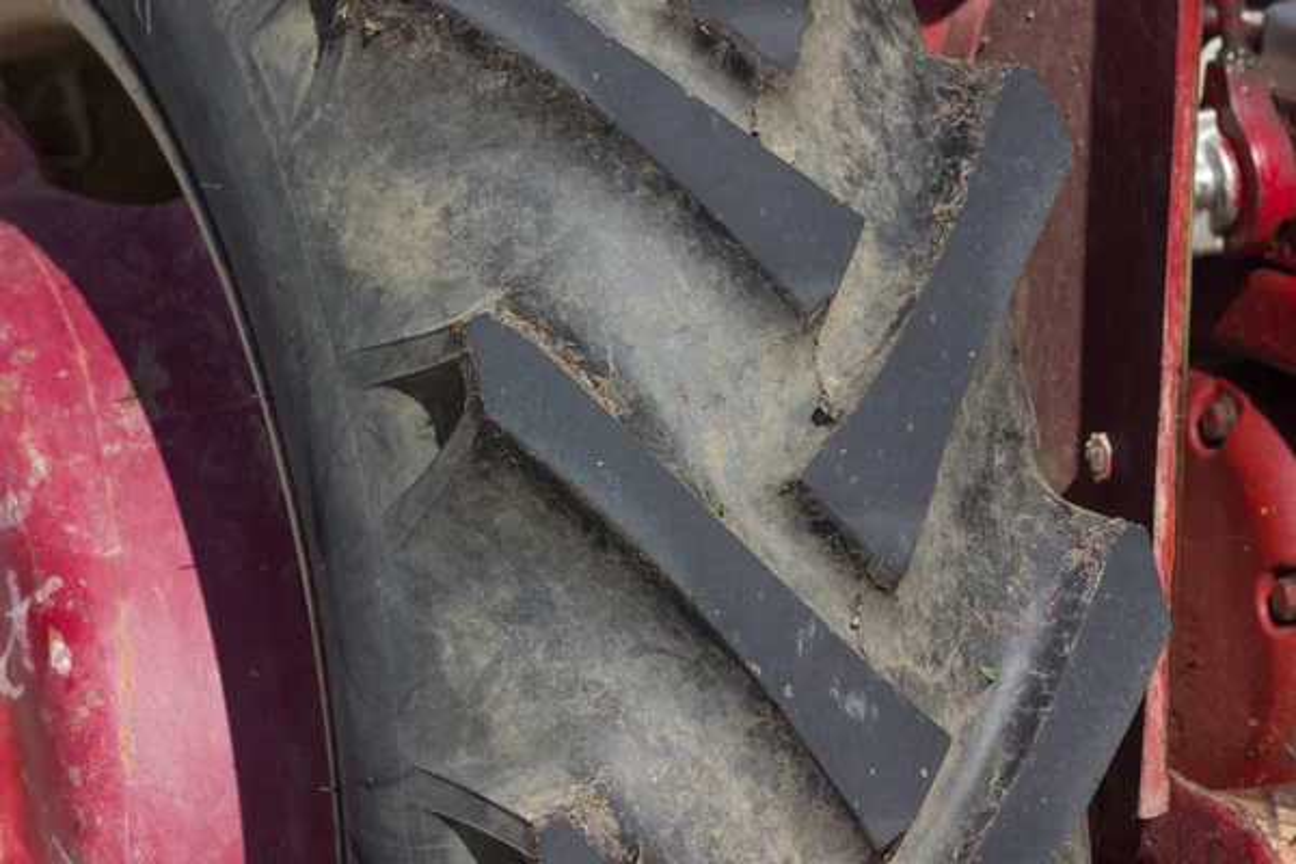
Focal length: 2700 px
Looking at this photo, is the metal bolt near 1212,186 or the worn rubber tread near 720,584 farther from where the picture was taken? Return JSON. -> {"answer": "metal bolt"}
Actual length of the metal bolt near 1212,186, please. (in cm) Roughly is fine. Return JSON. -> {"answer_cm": 5}
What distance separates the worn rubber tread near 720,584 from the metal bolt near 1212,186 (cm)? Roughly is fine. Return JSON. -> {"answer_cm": 34}
